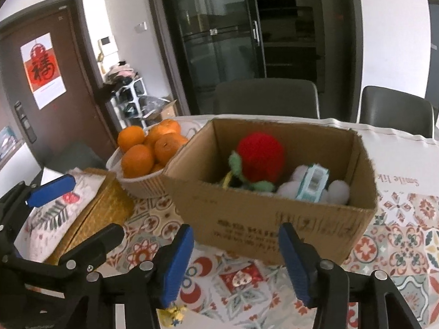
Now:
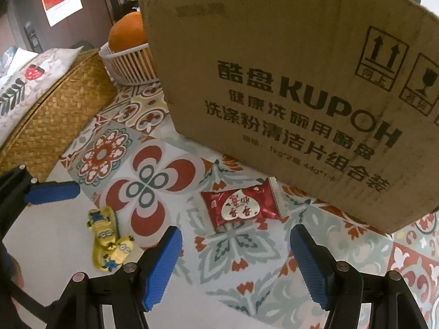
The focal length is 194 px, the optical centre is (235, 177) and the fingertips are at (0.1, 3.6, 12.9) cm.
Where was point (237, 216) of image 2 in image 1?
[241, 283]
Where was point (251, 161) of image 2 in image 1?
[242, 252]
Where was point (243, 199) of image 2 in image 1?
[242, 275]
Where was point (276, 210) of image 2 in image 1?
[260, 276]
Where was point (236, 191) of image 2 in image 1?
[237, 271]
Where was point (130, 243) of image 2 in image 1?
[185, 308]
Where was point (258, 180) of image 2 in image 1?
[248, 262]
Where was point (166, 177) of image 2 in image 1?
[195, 269]
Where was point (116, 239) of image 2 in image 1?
[176, 307]
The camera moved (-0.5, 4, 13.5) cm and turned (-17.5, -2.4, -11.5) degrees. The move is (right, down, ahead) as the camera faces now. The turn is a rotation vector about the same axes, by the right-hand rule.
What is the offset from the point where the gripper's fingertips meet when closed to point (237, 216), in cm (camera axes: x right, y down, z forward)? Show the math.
In image 1: (241, 283)
Lens distortion: too large to triangulate
Depth ≈ 13.6 cm
Right of the camera = (x - centre x) * depth / focal length = (237 - 235) * 13.6 / 194 = 0.1 cm
Down from the camera = (y - centre y) * depth / focal length = (216 - 177) * 13.6 / 194 = 2.7 cm
Offset = (right, down, depth) - fingertips = (0.1, 2.7, 13.6) - (0.1, 3.6, 12.9) = (0.0, -0.9, 0.7) cm
Between the fingers? maybe
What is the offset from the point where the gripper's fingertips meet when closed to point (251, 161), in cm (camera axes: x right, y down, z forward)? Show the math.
In image 1: (242, 252)
Lens distortion: too large to triangulate
Depth ≈ 15.9 cm
Right of the camera = (x - centre x) * depth / focal length = (251 - 235) * 15.9 / 194 = 1.3 cm
Down from the camera = (y - centre y) * depth / focal length = (161 - 177) * 15.9 / 194 = -1.3 cm
Offset = (right, down, depth) - fingertips = (1.3, -1.3, 15.9) - (0.1, 3.6, 12.9) = (1.2, -4.9, 3.0) cm
Between the fingers? no
